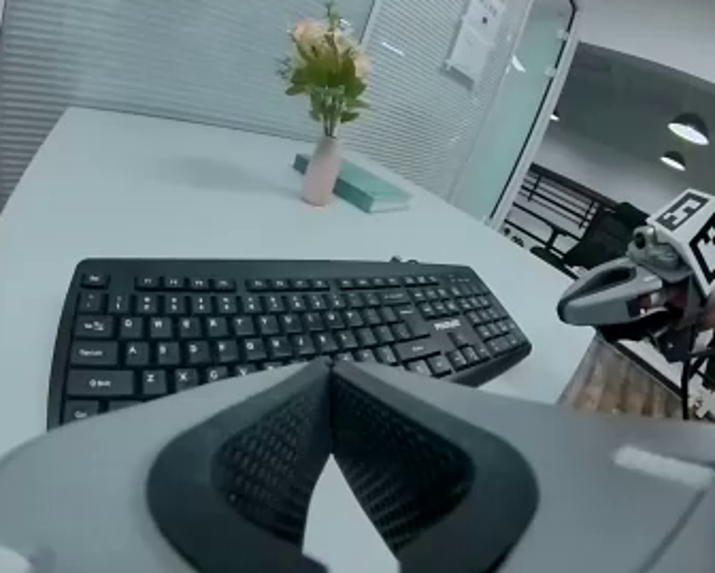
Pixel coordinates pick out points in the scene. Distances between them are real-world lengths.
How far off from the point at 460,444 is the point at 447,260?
497 millimetres

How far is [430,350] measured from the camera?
0.931 ft

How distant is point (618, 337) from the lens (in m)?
0.29

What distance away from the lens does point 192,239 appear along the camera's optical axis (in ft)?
1.10

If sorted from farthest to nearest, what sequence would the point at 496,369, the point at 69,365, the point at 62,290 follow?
the point at 496,369 > the point at 62,290 > the point at 69,365

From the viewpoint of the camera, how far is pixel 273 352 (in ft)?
0.72

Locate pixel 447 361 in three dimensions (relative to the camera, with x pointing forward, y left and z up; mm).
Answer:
(284, -78, -66)

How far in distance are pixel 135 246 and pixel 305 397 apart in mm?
291

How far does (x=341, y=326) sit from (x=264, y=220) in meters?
0.24

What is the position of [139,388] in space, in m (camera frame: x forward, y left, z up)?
(0.165, 0.123, -0.065)

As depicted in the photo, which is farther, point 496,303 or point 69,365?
point 496,303

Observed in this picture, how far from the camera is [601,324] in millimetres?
289

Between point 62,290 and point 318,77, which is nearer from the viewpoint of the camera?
point 62,290

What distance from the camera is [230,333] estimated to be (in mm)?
220

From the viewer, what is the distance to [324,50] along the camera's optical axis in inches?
14.46

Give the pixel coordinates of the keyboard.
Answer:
[281,324]

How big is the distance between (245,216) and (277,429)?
15.33 inches

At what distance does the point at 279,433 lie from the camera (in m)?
0.09
